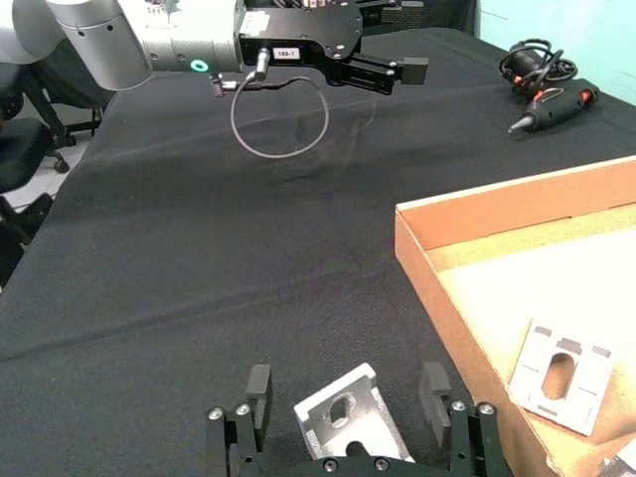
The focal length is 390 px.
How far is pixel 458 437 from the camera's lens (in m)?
0.12

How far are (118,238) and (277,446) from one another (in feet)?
0.73

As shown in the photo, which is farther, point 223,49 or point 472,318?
point 223,49

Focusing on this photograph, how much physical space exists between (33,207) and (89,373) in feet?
5.78

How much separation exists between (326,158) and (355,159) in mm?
28

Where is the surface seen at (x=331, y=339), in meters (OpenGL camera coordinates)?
(0.008, -0.057, -0.223)

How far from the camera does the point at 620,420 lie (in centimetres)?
17.6

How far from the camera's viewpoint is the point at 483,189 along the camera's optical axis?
0.828 feet

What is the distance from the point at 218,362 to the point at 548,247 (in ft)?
0.73

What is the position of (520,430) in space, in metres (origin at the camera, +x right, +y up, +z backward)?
(0.077, -0.072, -0.146)

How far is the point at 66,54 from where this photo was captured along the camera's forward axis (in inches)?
72.91

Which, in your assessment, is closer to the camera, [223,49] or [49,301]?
[49,301]

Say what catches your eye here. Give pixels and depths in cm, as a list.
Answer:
- angle iron (343, 415): 17.3 cm

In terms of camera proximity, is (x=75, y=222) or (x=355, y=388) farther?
(x=75, y=222)

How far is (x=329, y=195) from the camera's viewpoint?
33.5cm

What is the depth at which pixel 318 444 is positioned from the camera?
15.3cm

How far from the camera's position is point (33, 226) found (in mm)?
1570

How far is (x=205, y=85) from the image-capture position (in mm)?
585
